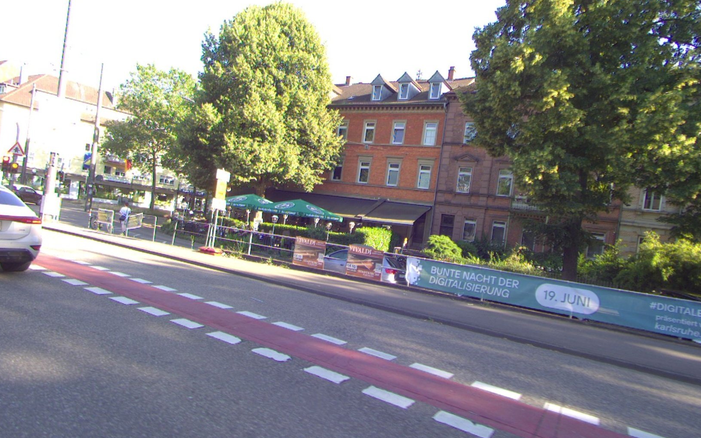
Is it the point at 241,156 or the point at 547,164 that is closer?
the point at 547,164

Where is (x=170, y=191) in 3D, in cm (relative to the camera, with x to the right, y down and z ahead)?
(-2955, -438, 6998)

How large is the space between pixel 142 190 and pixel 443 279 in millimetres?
67596

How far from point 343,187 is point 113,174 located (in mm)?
44918

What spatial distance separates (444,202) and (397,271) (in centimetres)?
2015

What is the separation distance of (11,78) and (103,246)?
73.7 metres

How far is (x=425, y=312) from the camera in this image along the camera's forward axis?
8.65m

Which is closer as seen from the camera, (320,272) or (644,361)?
(644,361)

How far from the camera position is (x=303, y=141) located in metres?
34.4

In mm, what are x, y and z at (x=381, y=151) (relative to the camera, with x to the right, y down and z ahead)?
(2664, -5593, 36393)

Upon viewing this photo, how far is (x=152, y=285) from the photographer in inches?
318

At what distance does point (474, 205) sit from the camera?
105 ft

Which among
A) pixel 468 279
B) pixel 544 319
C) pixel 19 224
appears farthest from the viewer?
pixel 468 279

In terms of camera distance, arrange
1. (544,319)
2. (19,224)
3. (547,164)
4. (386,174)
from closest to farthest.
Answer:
(19,224), (544,319), (547,164), (386,174)

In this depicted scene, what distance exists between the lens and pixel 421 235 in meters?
34.9

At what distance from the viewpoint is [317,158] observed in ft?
110

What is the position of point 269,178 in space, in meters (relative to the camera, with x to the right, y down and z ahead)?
(-6.35, -3.04, 33.26)

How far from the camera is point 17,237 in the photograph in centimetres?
666

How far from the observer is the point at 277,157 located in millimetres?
31297

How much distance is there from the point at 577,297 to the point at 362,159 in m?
28.9

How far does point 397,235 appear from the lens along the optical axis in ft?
107

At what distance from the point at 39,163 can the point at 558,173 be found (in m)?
67.6

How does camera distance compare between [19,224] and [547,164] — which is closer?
[19,224]
